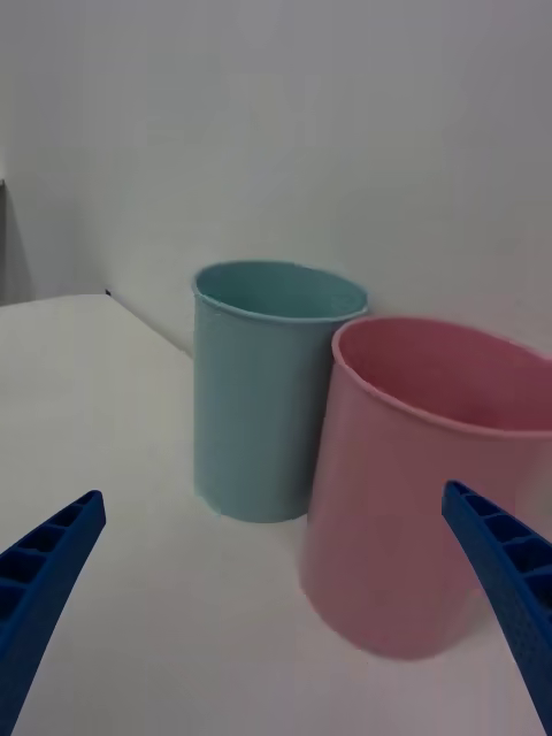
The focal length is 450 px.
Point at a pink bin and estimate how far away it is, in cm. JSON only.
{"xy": [378, 553], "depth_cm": 30.2}
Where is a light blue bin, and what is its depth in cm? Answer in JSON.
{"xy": [263, 353], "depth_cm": 35.9}
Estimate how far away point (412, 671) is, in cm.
33.4
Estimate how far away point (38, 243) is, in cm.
124.8
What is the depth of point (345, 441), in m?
0.29
